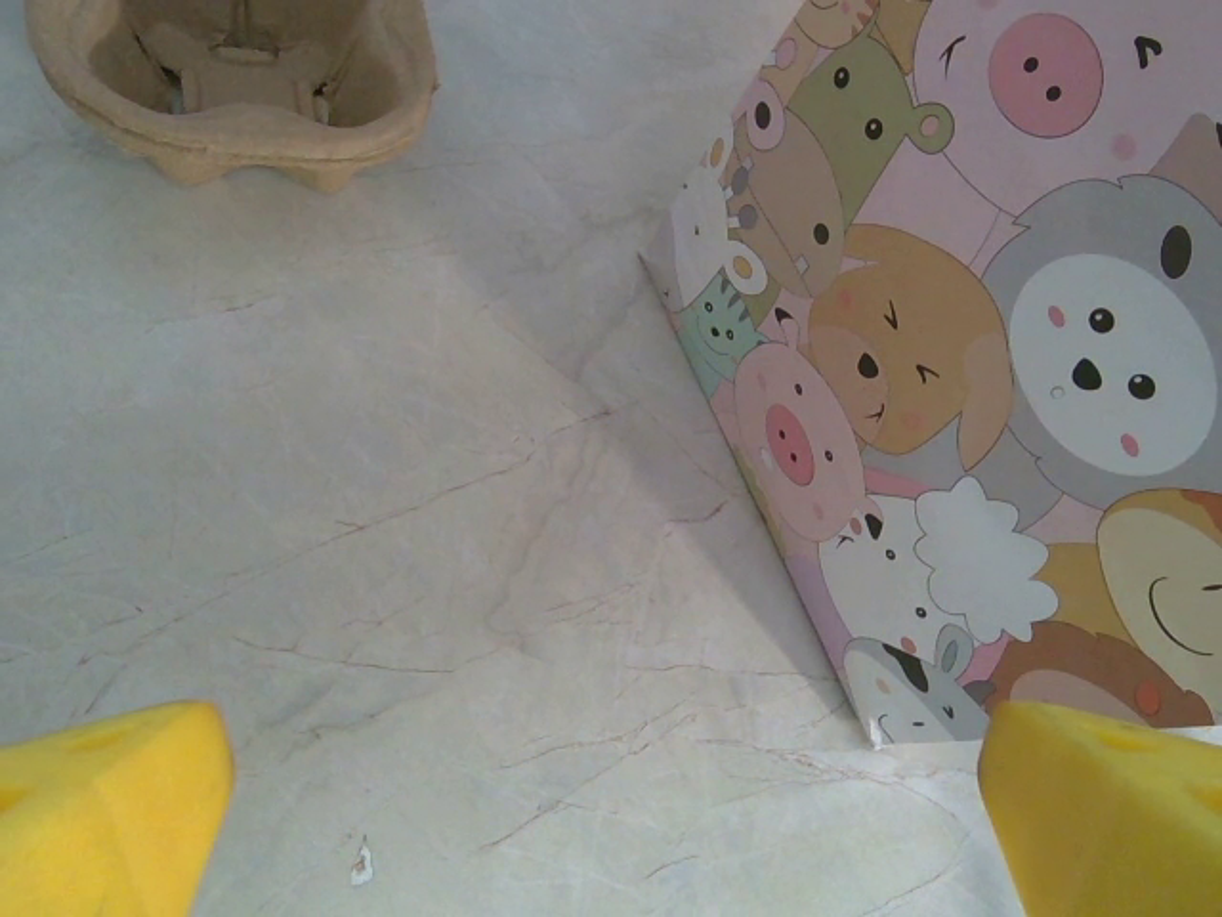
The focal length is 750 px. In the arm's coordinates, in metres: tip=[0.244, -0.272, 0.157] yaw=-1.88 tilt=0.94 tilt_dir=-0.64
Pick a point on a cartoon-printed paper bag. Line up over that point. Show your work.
Cartoon-printed paper bag: at (936, 258)
Spot straight below the gripper: (404, 771)
Error right in the image ≈ 0.098 m
Error up in the image ≈ 0.115 m
Image right, in the arm's axes = (cos(yaw), sin(yaw)) = (cos(-1.88), sin(-1.88)) = (-0.304, -0.953)
Image up, in the arm's axes = (-sin(yaw), cos(yaw)) = (0.953, -0.304)
Move = error right × image right + error up × image up = 0.098 × (-0.304, -0.953) + 0.115 × (0.953, -0.304) = (0.080, -0.128) m
Goal = tip + move = (0.244, -0.272) + (0.080, -0.128) = (0.324, -0.400) m
Length of the move = √(0.080² + (-0.128)²) = 0.151 m
Lined up before the move (within 0.02 m)? 0.151 ≥ 0.02, so no
